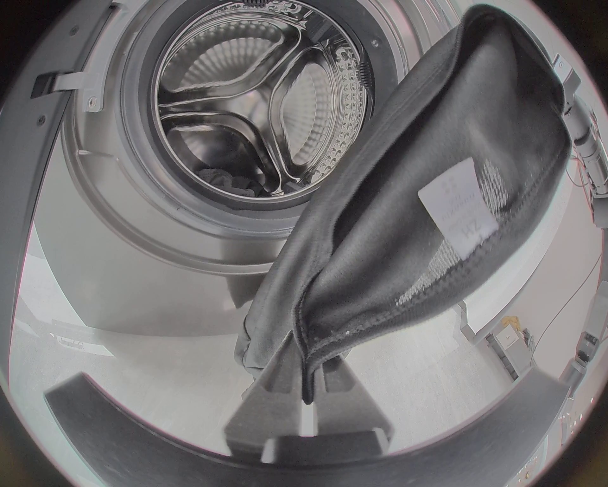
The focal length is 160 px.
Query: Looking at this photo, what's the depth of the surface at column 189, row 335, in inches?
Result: I'd say 11.3 in.
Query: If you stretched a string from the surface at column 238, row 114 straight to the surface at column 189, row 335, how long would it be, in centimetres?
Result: Straight line: 51.1 cm.
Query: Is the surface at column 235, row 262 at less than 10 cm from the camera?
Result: No.
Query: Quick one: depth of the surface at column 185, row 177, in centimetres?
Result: The depth is 16.8 cm.
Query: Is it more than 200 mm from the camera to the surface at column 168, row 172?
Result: No.
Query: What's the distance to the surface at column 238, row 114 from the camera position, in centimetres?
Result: Roughly 30.6 cm.
